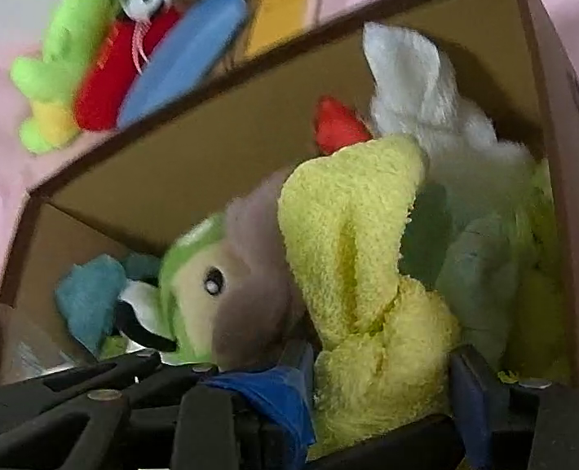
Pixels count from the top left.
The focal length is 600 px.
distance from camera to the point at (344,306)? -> 14.1 cm or so.
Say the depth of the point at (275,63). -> Maybe 25.7 cm.
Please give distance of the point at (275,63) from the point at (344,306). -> Best guess: 14.8 cm.
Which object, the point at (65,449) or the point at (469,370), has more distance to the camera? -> My answer is the point at (469,370).
